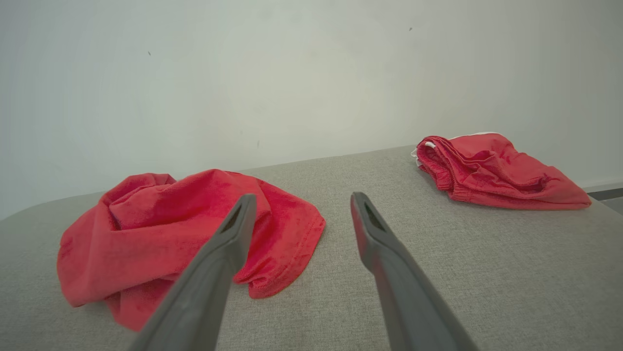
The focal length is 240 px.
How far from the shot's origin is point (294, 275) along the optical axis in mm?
216

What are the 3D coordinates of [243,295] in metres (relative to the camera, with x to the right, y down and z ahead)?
(-0.059, 0.107, 0.210)

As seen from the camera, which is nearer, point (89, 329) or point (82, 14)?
point (89, 329)

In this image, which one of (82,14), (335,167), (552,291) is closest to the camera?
(552,291)

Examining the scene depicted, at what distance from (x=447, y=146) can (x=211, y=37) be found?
0.500 meters

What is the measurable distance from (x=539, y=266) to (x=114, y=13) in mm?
788

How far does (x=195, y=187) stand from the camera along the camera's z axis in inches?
8.07

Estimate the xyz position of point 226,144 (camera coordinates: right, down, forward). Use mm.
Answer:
(-211, -77, 601)

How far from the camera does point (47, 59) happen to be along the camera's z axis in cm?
51.2

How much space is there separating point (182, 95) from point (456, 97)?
2.083ft

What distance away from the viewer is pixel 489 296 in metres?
0.184

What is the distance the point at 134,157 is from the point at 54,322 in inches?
19.58

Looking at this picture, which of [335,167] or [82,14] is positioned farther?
[82,14]

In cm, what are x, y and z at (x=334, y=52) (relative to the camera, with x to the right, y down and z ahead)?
(5.1, -26.1, 50.9)

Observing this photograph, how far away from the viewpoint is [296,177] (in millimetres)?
389

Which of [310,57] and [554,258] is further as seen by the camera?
[310,57]

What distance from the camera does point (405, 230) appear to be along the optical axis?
25.1 cm

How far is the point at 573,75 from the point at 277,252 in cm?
76.6

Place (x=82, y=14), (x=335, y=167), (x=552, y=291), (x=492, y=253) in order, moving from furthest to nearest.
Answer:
1. (x=82, y=14)
2. (x=335, y=167)
3. (x=492, y=253)
4. (x=552, y=291)

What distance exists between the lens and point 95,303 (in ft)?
0.734

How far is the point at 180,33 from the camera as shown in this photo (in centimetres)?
49.4

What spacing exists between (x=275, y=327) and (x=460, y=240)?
0.189 metres

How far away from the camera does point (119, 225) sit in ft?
0.578
